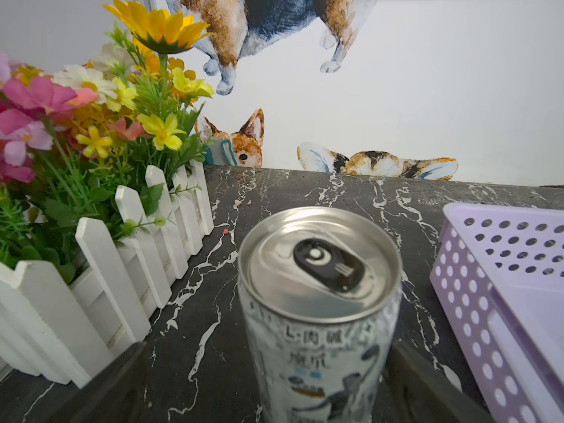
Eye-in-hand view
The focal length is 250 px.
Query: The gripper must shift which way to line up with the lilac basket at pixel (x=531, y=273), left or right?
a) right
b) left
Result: a)
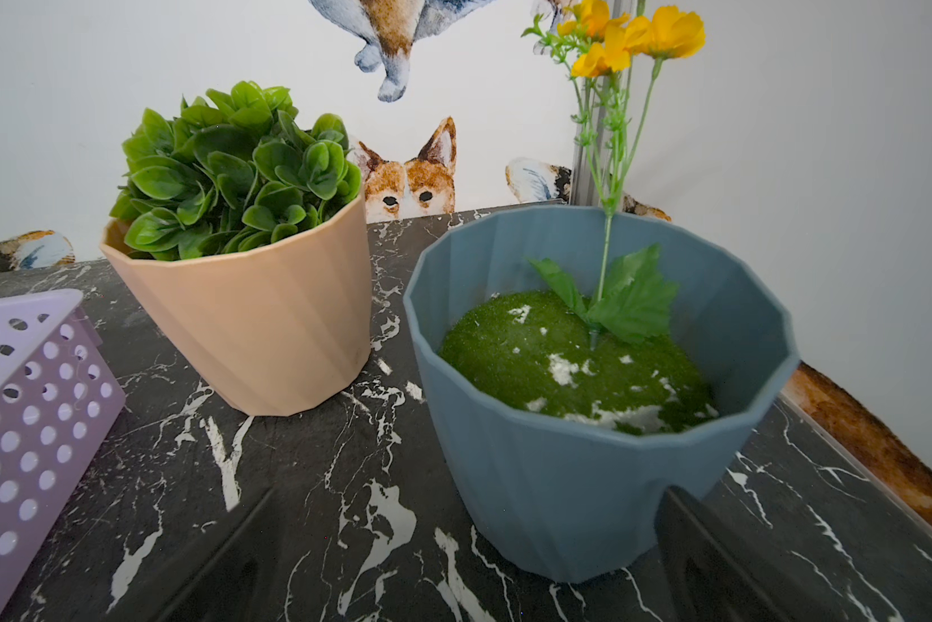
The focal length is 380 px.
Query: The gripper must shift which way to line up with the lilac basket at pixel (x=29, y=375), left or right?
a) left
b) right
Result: a)
